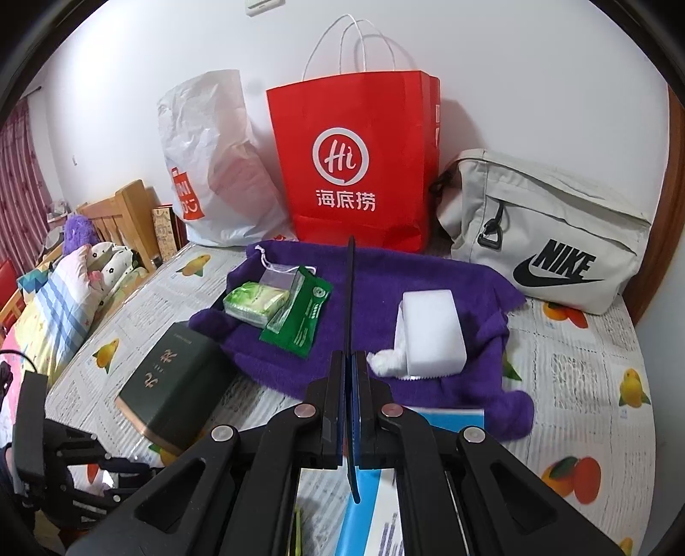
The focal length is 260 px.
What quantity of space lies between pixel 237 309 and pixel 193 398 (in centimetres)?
12.3

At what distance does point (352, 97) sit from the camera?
0.265 meters

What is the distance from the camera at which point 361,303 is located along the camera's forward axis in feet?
1.094

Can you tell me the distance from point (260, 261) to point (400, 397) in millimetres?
275

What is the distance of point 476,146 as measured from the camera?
13.63 inches

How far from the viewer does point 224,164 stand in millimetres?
349

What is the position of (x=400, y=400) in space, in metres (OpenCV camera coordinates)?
(0.047, 0.098, 0.220)

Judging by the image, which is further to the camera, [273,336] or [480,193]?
[480,193]

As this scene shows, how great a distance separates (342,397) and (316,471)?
0.154 m

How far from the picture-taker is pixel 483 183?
285 mm

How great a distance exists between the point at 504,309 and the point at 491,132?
0.921ft

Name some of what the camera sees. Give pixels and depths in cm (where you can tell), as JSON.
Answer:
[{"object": "long thin black strap", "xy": [352, 290]}, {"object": "red paper bag", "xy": [355, 162], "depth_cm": 32.5}, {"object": "white block", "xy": [432, 334], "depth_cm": 21.9}, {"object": "white plastic bag", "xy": [213, 170], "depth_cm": 34.0}, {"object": "purple towel", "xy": [385, 278], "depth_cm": 35.9}, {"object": "grey Nike bag", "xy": [548, 240], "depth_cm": 25.5}]

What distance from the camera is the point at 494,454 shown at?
56 millimetres

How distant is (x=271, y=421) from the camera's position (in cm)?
7.2

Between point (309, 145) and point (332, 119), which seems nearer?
point (332, 119)

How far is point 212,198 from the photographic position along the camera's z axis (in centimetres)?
36.6

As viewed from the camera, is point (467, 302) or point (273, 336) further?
point (467, 302)

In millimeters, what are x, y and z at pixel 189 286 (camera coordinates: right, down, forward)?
(-275, -8, 397)
